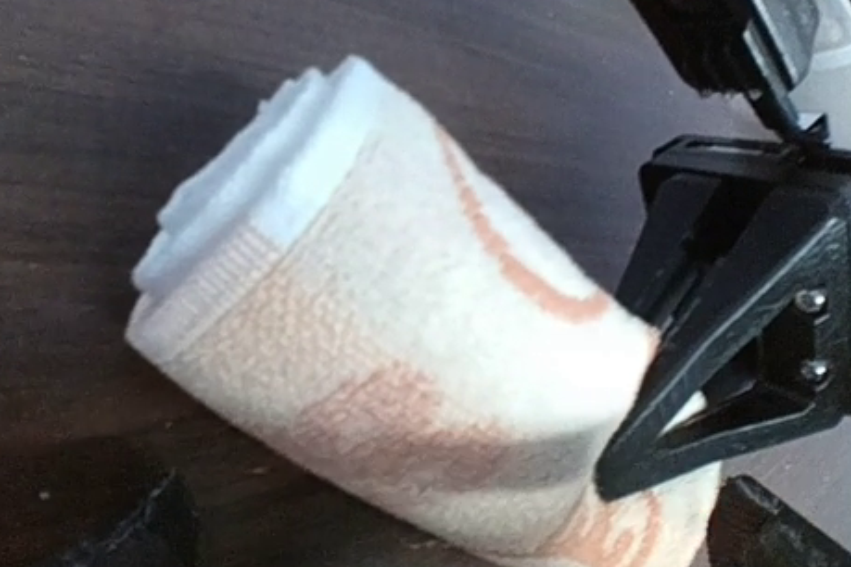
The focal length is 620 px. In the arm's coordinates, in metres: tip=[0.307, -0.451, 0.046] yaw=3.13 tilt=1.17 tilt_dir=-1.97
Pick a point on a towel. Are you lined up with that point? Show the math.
Towel: at (351, 295)
Going straight down, the gripper lands at: (389, 526)
Error right in the picture: about -0.029 m
Error up in the picture: about 0.028 m
Picture right, in the arm's axes = (cos(yaw), sin(yaw)) = (cos(3.13), sin(3.13)) = (-1.000, 0.012)
Picture up, in the arm's axes = (-sin(yaw), cos(yaw)) = (-0.012, -1.000)
Move = error right * picture right + error up * picture up = -0.029 * (-1.000, 0.012) + 0.028 * (-0.012, -1.000) = (0.029, -0.028) m
Goal = tip + move = (0.307, -0.451) + (0.029, -0.028) = (0.336, -0.479) m
Distance to move = sqrt(0.029^2 + (-0.028)^2) = 0.040 m
Lined up (within 0.02 m)? 0.040 >= 0.02, so no
